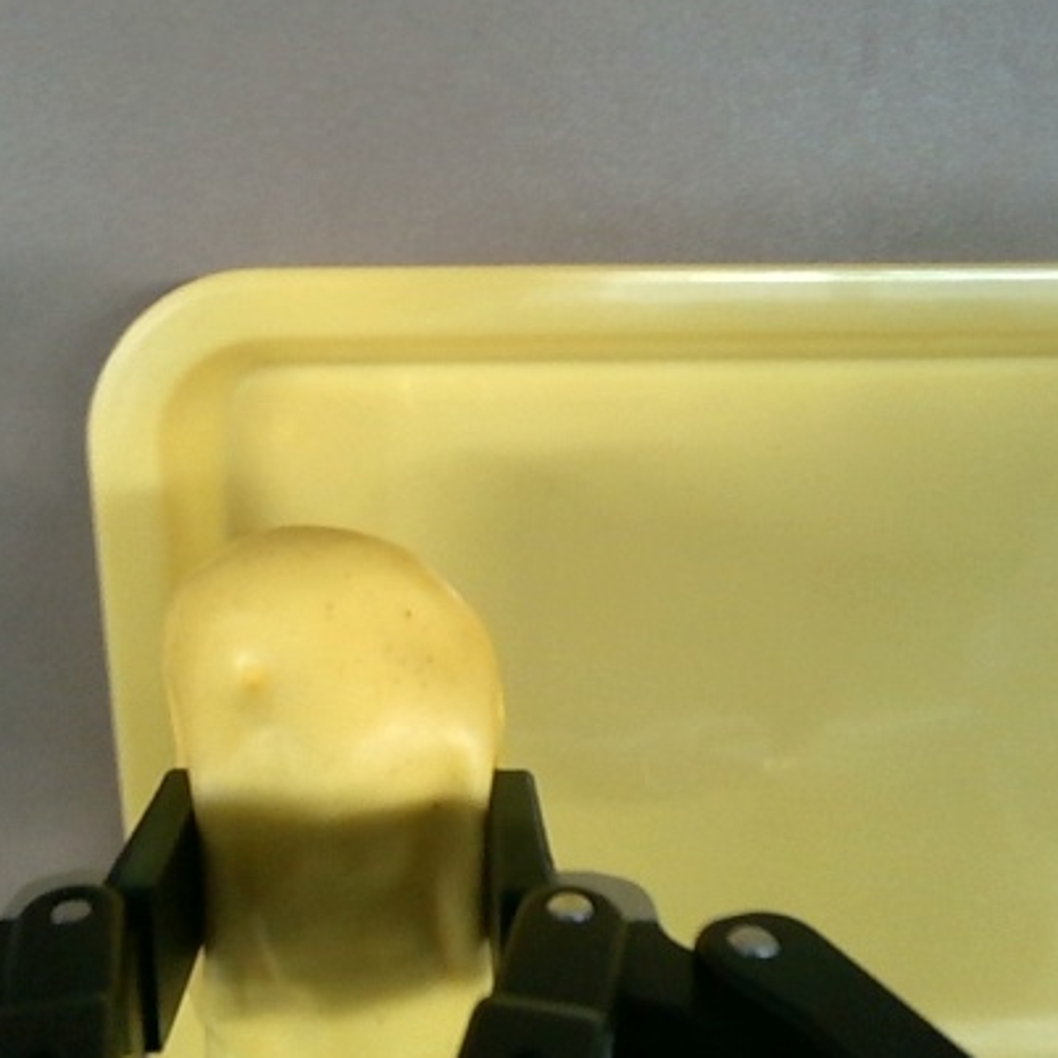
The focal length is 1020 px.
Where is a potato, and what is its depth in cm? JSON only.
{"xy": [330, 764], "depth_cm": 13.6}
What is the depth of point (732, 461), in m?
0.248
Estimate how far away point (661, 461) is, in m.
0.247
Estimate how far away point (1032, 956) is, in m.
0.290
